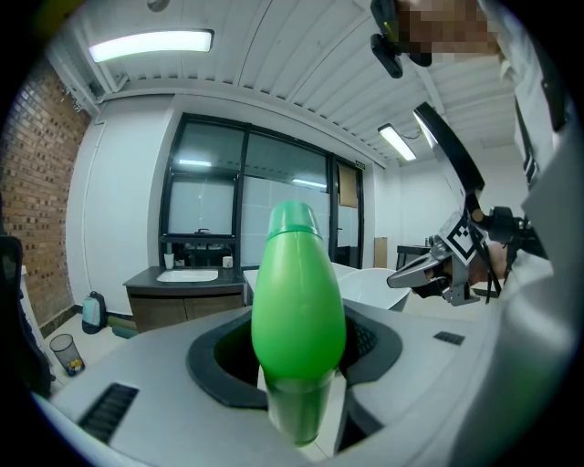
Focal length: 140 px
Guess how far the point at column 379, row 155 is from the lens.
Its depth is about 2.5 m.
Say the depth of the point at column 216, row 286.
Roughly 0.7 m from the viewpoint.
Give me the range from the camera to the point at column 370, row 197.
Close to 2.6 m.
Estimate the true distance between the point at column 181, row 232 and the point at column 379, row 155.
3.8 m
